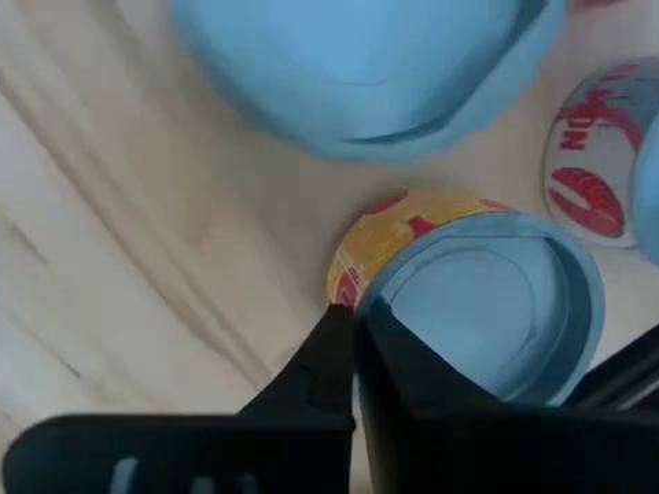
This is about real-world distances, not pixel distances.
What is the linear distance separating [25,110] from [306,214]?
10.1 centimetres

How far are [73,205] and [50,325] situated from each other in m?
0.047

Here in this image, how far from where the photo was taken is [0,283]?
147 mm

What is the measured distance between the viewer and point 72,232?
150 millimetres

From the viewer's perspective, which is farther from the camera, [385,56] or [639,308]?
[639,308]

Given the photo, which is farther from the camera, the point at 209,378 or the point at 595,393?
the point at 595,393

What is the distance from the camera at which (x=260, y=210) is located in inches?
6.64

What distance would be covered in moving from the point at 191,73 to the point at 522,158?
5.48 inches

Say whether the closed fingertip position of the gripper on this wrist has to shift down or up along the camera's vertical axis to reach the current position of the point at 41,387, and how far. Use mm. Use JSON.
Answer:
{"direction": "down", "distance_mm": 35}

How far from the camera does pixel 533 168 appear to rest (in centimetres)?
20.0

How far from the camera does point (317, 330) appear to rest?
0.294ft

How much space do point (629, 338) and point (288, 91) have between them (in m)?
0.206

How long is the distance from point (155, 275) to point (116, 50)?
3.08 inches

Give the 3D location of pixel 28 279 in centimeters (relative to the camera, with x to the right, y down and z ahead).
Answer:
(-10.7, 1.1, 15.0)

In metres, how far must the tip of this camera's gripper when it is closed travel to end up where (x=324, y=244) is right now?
0.074

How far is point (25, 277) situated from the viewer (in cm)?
14.9

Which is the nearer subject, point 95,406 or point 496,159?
point 95,406

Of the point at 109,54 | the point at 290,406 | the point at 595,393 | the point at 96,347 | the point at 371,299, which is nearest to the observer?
the point at 290,406

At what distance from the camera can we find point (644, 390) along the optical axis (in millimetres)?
230

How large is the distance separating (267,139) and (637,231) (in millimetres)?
130

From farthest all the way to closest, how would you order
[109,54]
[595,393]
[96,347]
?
[595,393], [96,347], [109,54]

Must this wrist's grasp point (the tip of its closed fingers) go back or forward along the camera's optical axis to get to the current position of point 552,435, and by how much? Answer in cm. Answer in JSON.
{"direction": "back", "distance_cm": 7.4}

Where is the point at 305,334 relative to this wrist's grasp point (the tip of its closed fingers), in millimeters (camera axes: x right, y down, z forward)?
(-14, 18, 81)

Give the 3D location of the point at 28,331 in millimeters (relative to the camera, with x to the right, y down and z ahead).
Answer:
(-111, 31, 155)

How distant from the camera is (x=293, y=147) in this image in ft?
0.542

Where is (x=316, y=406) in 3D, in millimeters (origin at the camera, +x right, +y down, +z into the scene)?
(-2, 22, 60)

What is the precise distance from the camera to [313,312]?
0.189 meters
